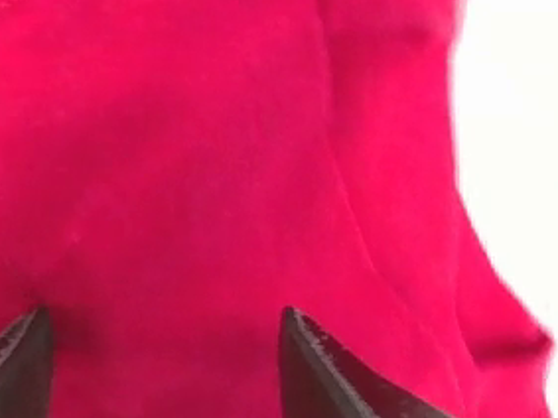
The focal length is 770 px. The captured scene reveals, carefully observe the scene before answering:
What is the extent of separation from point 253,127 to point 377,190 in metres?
0.034

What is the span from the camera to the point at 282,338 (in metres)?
0.150

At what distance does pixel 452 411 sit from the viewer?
7.53 inches

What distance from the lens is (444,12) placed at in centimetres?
17.7

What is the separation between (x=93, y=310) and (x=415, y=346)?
7.6cm

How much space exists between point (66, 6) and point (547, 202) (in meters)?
0.132

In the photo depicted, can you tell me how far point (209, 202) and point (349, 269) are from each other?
37 millimetres

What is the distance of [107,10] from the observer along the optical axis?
145 millimetres

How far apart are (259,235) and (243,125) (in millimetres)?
23

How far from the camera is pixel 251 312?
0.542 feet

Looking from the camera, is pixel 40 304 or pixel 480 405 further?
pixel 480 405

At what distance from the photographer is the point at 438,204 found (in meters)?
0.185

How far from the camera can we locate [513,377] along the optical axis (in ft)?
0.682

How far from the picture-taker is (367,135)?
17.3cm

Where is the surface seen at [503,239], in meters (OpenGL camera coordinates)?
(0.056, -0.008, -0.205)

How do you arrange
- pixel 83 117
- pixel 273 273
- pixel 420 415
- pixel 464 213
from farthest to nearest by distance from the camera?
pixel 464 213, pixel 273 273, pixel 83 117, pixel 420 415

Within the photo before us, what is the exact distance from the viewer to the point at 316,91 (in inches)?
6.46

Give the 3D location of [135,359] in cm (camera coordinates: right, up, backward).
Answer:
(-3.0, -3.2, -15.8)

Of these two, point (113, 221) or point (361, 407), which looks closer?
point (361, 407)

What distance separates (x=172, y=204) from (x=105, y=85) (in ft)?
0.088

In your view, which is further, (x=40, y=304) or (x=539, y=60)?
(x=539, y=60)

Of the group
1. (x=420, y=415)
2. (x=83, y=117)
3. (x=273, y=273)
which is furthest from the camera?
(x=273, y=273)

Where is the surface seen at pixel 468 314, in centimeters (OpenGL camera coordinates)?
(4.6, -2.6, -19.9)
